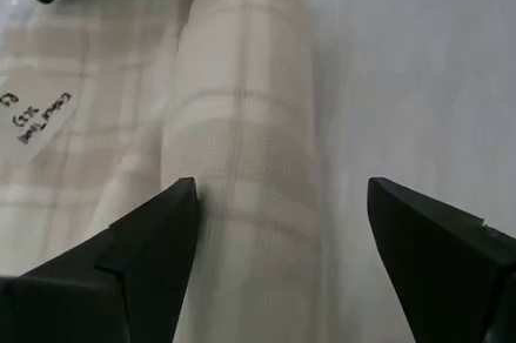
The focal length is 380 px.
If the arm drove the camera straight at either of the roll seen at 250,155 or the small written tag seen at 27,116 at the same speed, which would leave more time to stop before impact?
The small written tag.
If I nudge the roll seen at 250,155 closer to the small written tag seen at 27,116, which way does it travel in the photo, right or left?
Left.
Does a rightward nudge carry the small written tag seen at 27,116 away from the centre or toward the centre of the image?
Toward the centre.
